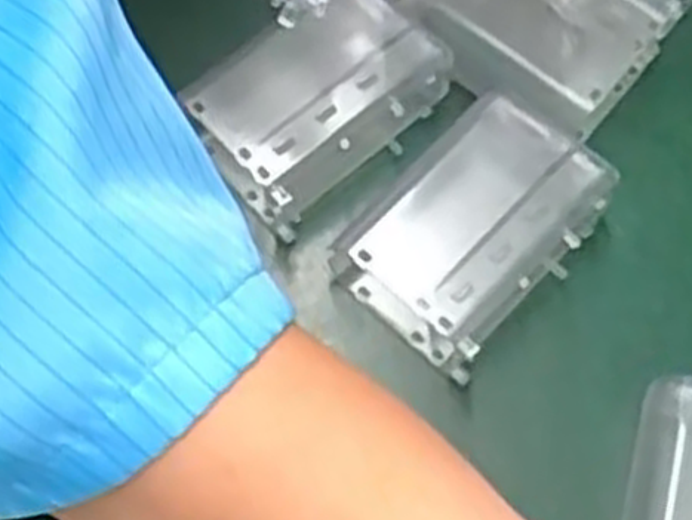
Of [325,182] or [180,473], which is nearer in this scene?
[180,473]

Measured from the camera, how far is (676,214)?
0.285 m

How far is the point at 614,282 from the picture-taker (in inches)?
10.96

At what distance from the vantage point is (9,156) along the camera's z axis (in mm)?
205

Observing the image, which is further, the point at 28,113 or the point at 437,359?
the point at 437,359

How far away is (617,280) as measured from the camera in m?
0.278

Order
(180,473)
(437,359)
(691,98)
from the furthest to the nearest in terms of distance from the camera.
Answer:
1. (691,98)
2. (437,359)
3. (180,473)

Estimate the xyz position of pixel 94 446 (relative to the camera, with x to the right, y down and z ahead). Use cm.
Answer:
(-4.3, 3.2, 19.8)

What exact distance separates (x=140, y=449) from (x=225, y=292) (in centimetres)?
3.2

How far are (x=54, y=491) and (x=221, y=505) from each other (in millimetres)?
35

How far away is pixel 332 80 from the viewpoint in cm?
27.4

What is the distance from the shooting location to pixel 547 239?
261mm

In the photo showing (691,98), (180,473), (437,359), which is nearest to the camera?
(180,473)

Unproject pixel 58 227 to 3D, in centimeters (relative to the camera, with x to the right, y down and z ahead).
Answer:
(-5.0, -0.6, 20.0)

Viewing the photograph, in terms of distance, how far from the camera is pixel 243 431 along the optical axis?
0.643 ft

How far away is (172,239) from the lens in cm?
20.7

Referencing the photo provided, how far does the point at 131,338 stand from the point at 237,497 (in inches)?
1.28

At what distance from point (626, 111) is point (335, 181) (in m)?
0.076

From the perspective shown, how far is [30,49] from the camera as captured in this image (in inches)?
8.32

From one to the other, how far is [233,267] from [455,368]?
2.85 inches

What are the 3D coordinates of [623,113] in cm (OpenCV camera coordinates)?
(6.9, -3.7, 29.6)

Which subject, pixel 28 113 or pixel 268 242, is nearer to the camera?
pixel 28 113
